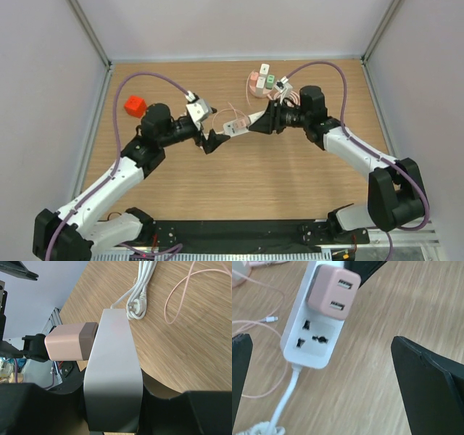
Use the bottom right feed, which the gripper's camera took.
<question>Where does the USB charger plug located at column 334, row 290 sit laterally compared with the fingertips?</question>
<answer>Right: 1.0 cm</answer>
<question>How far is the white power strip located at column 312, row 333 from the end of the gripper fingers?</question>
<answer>8.4 cm</answer>
